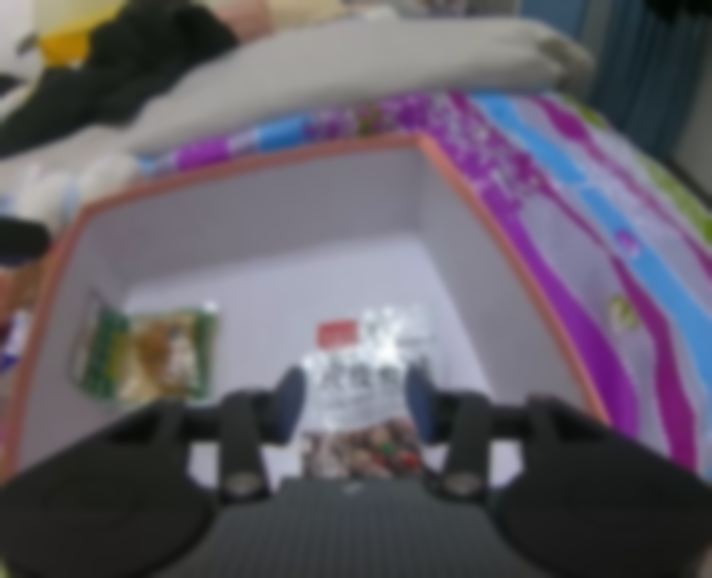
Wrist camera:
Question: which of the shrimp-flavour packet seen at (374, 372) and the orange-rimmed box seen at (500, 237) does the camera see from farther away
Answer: shrimp-flavour packet

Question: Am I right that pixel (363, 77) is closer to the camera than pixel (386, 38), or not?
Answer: yes

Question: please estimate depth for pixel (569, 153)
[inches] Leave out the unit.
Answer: 19.8

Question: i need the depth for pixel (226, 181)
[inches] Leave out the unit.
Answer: 12.0

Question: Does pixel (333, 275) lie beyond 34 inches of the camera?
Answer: no

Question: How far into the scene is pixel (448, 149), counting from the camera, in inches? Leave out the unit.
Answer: 19.0

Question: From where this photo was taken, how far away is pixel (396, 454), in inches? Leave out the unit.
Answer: 9.0

